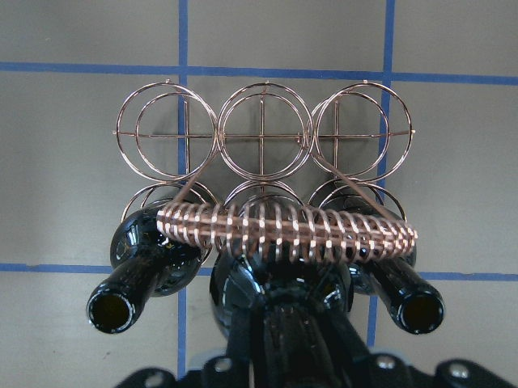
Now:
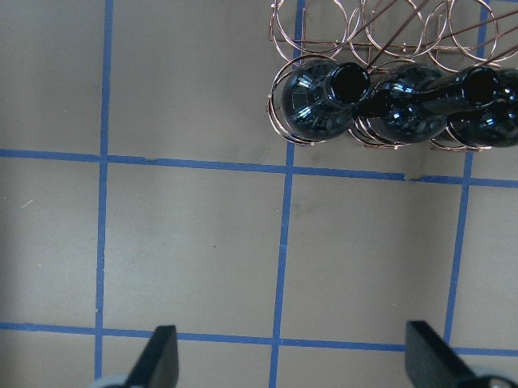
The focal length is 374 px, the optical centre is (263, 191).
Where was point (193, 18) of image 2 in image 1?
[65, 116]
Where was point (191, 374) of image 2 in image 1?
out of view
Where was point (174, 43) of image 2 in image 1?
[47, 143]
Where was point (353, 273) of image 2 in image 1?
hidden
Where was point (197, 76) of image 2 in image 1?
[74, 177]
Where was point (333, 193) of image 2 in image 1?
hidden
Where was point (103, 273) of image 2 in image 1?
out of view
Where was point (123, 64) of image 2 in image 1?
out of view
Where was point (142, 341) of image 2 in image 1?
out of view
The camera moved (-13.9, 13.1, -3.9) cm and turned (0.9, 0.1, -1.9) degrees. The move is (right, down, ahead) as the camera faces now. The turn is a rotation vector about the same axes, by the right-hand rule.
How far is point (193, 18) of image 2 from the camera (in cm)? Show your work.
Match in image 1: (65, 116)
Lens distortion: small
Without the rotation = (65, 116) rotated by (-0.9, -0.1, 1.9) degrees = (67, 116)
Parallax in x = 67 - 193 = -126 px
Pixels from centre = 67 - 263 = -196 px
Depth = (focal length * move right - pixels from centre * move ahead) / parallax = (374 * (-13.9) - (-196) * (-3.9)) / (-126) = (-5198.6 - 764.4) / (-126) = -5963 / (-126) = 47.3 cm
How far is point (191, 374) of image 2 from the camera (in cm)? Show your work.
Match in image 1: out of view, so can't triangulate
Depth ~ 52.6 cm
